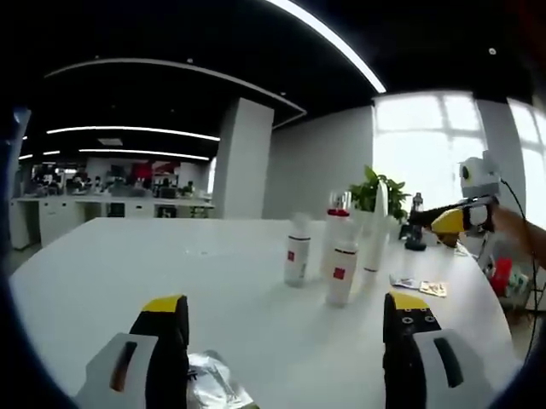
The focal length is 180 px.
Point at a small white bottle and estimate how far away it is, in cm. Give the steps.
Position in the image: (299, 238)
Edges: (287, 248), (308, 251)
Span in the image = √((308 − 287)² + (251 − 248)²) = 21 px
Physical span ≈ 3.5 cm
Depth = focal length × physical span ÷ span in the image = 180 × 3.5 ÷ 21 = 30.0 cm
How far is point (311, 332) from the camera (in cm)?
17.0
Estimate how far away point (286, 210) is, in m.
3.47
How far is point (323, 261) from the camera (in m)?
0.36
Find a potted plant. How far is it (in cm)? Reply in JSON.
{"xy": [364, 192], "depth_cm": 90.8}
